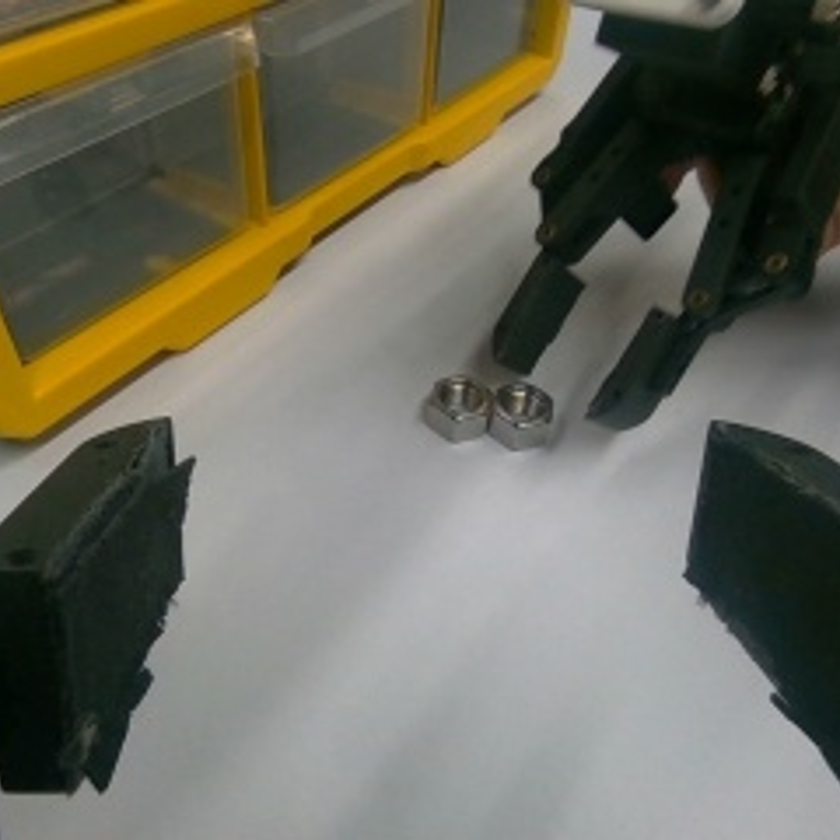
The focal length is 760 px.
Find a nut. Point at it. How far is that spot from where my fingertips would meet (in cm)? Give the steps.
Where the fingertips would meet: pixel (436, 471), depth ≈ 11.4 cm
Nut: pixel (456, 411), depth ≈ 26.1 cm
Forward = object depth - fingertip depth = 26.1 - 11.4 = 14.7 cm
Right of the fingertips ≈ 2.0 cm
Down from the fingertips ≈ -1.1 cm
Straight-line distance = sqrt(forward^2 + right^2 + down^2) = sqrt(14.7^2 + 2.0^2 + (-1.1)^2) = 14.9 cm
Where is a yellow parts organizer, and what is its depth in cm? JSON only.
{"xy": [85, 162], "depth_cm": 23.5}
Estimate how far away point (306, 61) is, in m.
0.29
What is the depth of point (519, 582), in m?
0.23
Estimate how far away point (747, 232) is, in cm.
22.1
